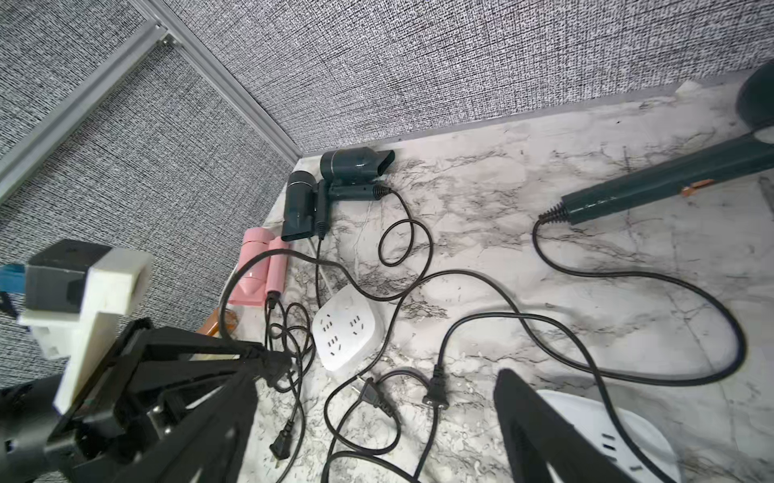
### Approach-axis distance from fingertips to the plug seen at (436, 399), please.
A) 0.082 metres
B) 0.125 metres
B

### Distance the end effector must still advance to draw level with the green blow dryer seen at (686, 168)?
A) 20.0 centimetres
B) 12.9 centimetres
A

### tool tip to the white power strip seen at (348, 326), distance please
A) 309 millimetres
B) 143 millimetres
A

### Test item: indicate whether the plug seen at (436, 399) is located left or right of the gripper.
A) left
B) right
B

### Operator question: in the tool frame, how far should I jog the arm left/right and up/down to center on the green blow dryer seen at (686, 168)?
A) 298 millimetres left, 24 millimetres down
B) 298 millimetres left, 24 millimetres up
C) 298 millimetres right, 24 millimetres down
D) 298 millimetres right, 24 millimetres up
D

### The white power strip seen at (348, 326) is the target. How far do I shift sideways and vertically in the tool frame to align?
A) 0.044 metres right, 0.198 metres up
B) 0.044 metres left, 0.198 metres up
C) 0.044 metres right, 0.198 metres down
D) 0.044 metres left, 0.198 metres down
D

